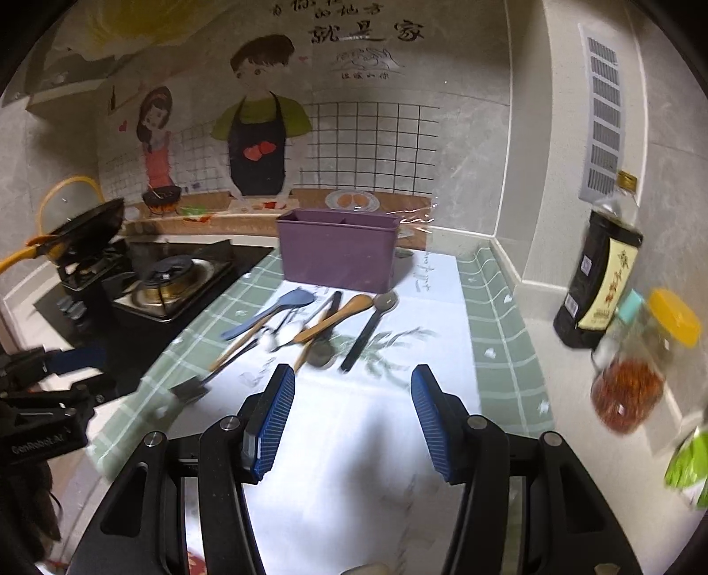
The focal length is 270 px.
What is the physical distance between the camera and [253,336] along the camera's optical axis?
1.116 feet

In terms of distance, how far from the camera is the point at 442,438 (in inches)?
2.85

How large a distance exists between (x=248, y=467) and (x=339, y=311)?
31.3cm

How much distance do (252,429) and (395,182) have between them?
0.54 metres

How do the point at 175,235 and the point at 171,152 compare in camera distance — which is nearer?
the point at 171,152

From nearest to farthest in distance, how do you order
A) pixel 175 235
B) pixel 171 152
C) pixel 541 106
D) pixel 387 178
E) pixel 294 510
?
1. pixel 294 510
2. pixel 541 106
3. pixel 387 178
4. pixel 171 152
5. pixel 175 235

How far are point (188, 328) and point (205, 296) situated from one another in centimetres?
9.1

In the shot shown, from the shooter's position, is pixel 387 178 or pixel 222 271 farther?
pixel 387 178

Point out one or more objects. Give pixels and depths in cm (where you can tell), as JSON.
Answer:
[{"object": "smooth white cloth", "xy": [367, 442], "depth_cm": 22.2}, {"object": "purple rectangular plastic holder", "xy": [338, 256], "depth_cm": 40.7}, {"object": "dark metal spoon", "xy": [369, 330], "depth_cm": 35.5}, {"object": "dark sauce bottle", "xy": [597, 278]}]

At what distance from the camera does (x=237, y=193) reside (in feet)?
1.99

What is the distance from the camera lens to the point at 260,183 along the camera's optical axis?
1.910ft

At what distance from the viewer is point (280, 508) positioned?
0.538 feet

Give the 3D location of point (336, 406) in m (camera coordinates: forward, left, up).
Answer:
(0.255, 0.016, -0.105)

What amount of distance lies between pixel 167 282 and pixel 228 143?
1.256 feet

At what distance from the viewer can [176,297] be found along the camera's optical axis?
397 millimetres

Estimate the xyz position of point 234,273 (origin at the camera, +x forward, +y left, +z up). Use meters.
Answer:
(0.475, 0.222, 0.051)

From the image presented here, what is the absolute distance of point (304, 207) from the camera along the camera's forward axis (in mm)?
593

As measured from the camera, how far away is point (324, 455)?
8.25 inches
